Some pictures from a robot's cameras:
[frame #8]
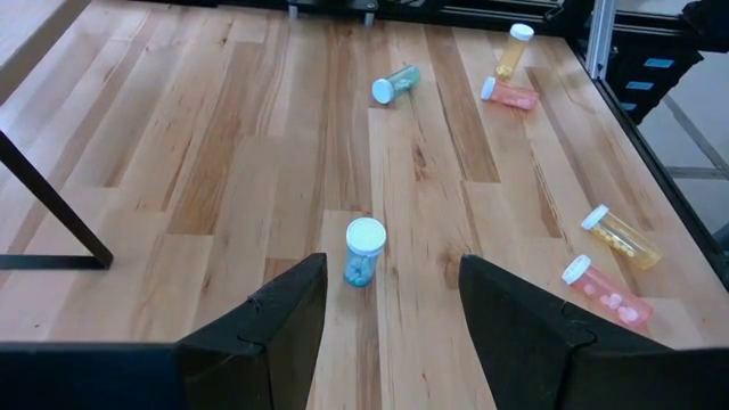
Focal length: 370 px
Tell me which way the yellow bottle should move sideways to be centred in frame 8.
Left
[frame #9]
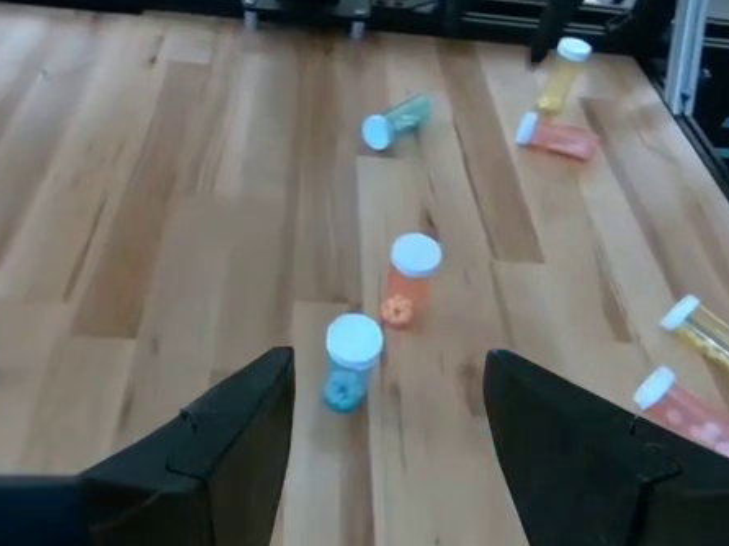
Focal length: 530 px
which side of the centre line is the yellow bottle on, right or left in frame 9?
Right
